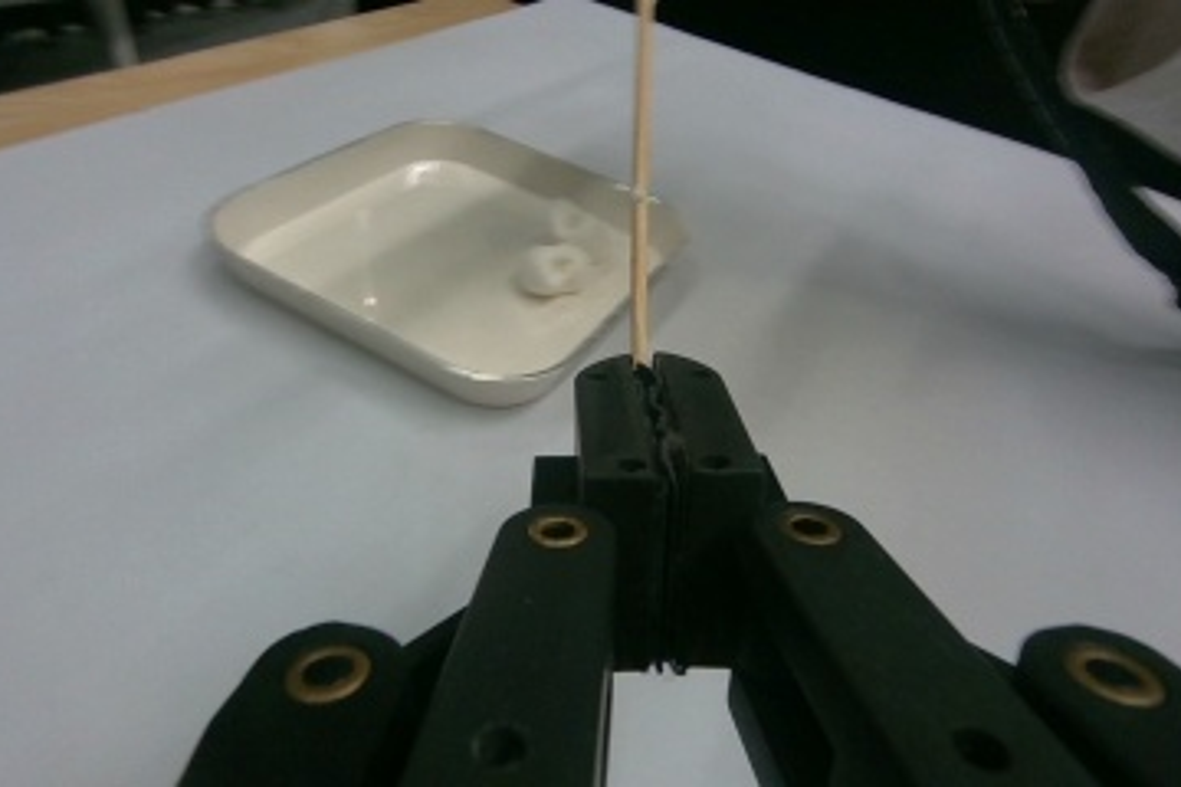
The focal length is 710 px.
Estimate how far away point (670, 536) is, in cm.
7.9
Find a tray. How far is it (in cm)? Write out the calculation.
Location: (310, 195)
Edges: (295, 168), (609, 324)
Span in pixels = √((609 − 295)² + (324 − 168)²) = 351 px
Real span ≈ 14.7 cm
Depth = focal length × real span ÷ span in pixels = 710 × 14.7 ÷ 351 = 29.7 cm
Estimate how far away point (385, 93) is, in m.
0.408
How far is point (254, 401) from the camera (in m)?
0.223
